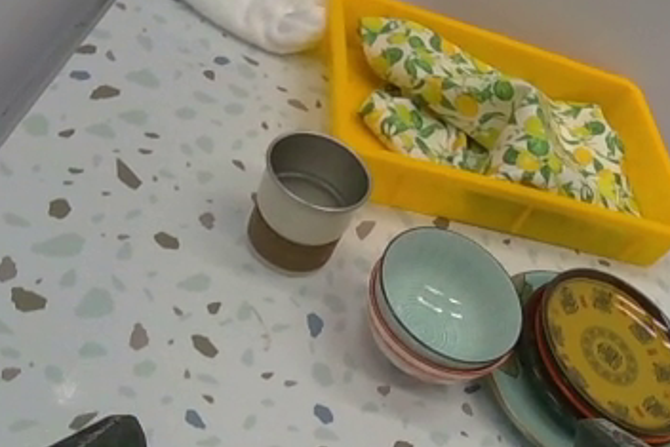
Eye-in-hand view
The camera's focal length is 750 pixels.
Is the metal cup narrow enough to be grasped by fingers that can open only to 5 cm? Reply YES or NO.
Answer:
NO.
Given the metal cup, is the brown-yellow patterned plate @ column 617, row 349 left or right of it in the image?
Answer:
Right.
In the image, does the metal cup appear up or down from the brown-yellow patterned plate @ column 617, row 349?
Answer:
Up.
